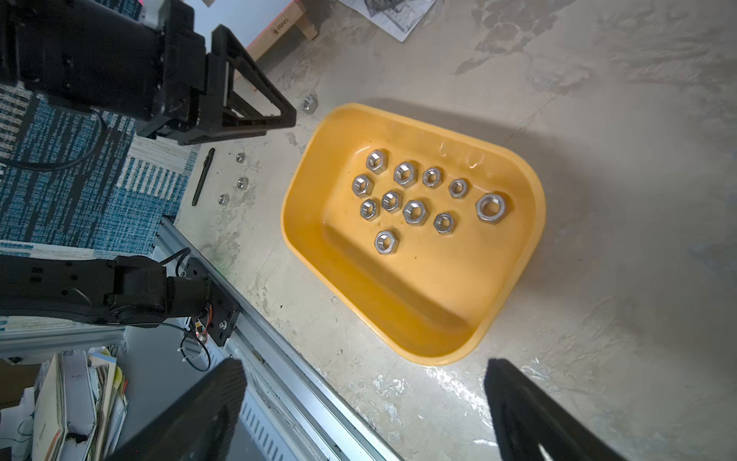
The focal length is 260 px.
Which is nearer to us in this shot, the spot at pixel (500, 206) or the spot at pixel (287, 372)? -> spot at pixel (500, 206)
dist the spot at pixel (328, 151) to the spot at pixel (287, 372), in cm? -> 27.7
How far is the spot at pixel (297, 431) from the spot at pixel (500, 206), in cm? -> 33.8
